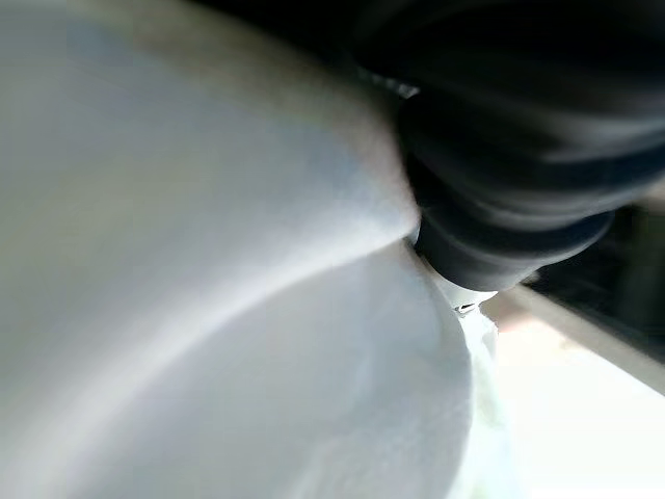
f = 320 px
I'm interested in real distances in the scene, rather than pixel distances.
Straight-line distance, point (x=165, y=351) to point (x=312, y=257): 0.038 m.
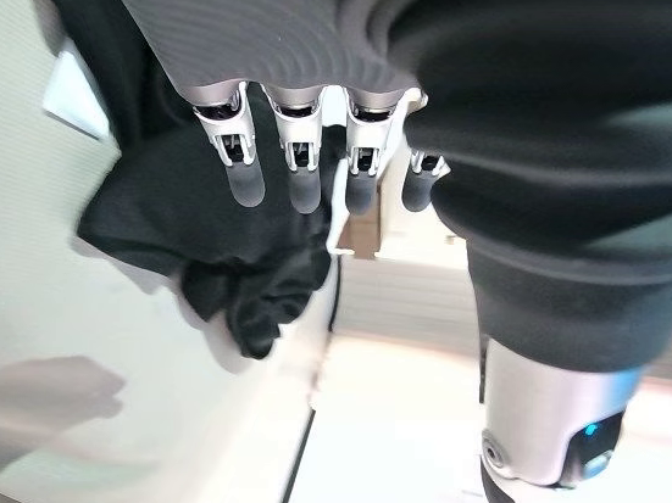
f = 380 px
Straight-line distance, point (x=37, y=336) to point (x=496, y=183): 0.278 m.
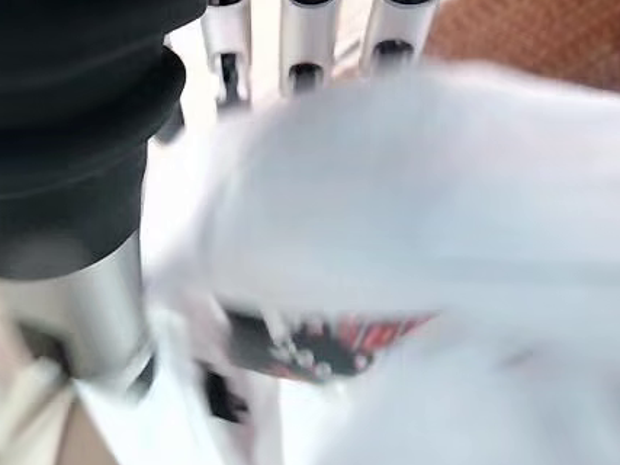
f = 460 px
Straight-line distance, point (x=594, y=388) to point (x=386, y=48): 0.133 m.
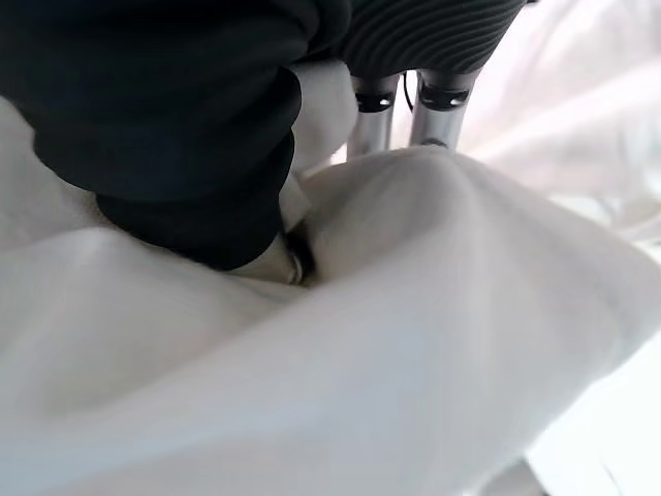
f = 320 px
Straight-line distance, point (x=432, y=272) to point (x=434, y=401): 0.026 m.
